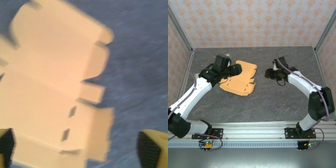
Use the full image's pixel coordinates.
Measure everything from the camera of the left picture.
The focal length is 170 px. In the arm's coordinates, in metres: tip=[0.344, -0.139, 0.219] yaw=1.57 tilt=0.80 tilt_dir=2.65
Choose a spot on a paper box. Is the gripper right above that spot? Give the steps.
Paper box: pixel (41, 75)
Spot straight below the gripper: (23, 122)
Offset right in the picture ≈ 0.030 m
Offset up in the picture ≈ 0.087 m
Picture right, in the arm's axes = (cos(yaw), sin(yaw)) = (cos(1.57), sin(1.57)) = (0.001, 1.000)
Picture up, in the arm's axes = (-sin(yaw), cos(yaw)) = (-1.000, 0.001)
Move = offset right * picture right + offset up * picture up = 0.030 * (0.001, 1.000) + 0.087 * (-1.000, 0.001) = (-0.087, 0.030) m
Target = tip + move = (0.344, -0.139) + (-0.087, 0.030) = (0.257, -0.109) m
Length of the move = sqrt((-0.087)^2 + 0.030^2) = 0.092 m
Lined up (within 0.02 m)? 0.092 >= 0.02, so no
